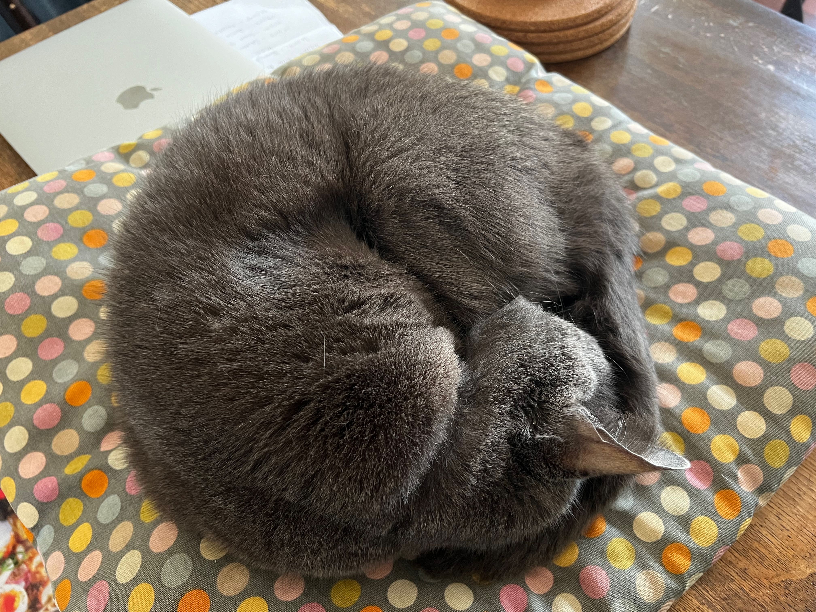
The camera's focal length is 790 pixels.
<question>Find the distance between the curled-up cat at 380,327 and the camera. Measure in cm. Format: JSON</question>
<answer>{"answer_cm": 48.6}</answer>
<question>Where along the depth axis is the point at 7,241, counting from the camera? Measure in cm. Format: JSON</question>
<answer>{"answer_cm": 65.3}</answer>
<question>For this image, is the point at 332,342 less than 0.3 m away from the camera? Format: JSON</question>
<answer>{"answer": false}</answer>
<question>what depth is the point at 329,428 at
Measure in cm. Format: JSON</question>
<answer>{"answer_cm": 44.9}</answer>
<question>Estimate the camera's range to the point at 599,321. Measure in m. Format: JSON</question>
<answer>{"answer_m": 0.531}</answer>
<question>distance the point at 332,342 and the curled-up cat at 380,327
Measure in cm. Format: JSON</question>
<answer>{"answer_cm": 3.3}</answer>
